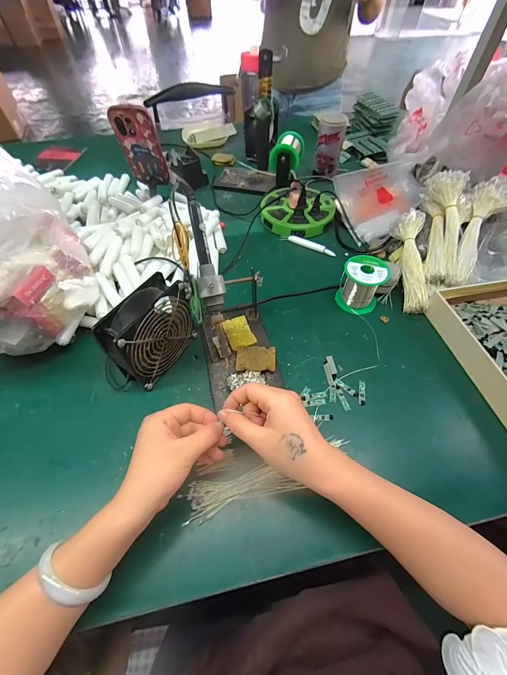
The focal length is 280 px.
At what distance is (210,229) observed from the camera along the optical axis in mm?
587

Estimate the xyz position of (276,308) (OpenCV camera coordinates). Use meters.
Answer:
(0.041, -0.050, 0.490)

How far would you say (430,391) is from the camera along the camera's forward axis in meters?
0.380

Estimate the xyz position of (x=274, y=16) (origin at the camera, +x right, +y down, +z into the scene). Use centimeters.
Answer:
(6.2, -95.2, 83.6)

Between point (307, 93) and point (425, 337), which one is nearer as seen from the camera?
point (425, 337)

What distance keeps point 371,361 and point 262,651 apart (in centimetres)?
36.9

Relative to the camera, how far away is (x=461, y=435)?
34.5 centimetres

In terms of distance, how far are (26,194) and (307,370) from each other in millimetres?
448

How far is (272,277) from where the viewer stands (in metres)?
0.539

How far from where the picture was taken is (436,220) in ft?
1.652

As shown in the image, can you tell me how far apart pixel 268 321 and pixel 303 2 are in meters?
0.964

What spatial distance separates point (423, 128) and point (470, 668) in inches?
38.50

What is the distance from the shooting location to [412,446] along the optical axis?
0.349 metres

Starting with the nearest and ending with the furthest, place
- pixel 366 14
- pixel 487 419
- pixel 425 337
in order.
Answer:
pixel 487 419, pixel 425 337, pixel 366 14

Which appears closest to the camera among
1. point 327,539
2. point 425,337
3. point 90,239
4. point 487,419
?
point 327,539

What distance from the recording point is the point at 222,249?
0.571 m

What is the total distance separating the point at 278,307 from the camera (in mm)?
492

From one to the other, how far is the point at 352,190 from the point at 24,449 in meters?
0.705

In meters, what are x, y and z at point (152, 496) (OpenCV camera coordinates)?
(-0.089, 0.139, 0.247)

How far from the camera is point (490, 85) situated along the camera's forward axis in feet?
1.761

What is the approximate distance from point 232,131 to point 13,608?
105.7 centimetres

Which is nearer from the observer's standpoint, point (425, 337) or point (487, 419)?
point (487, 419)

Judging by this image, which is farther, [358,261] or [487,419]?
[358,261]
